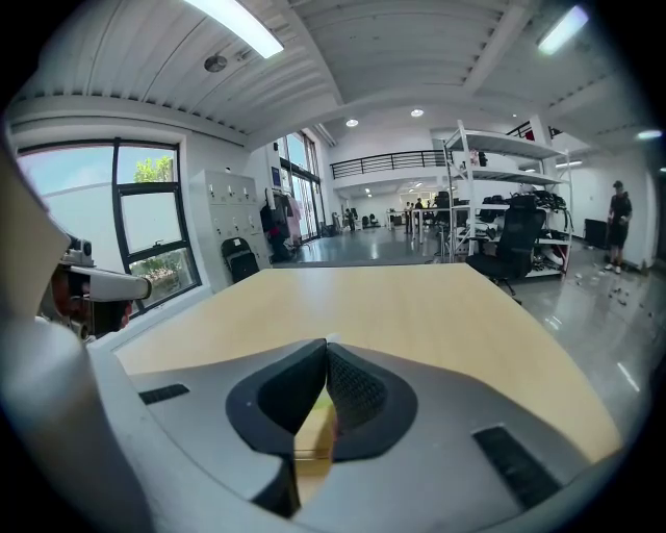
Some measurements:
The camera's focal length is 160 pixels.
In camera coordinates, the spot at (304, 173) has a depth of 4.32 m.
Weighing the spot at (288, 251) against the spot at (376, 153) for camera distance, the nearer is the spot at (288, 251).
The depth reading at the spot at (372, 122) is 4.11 m.
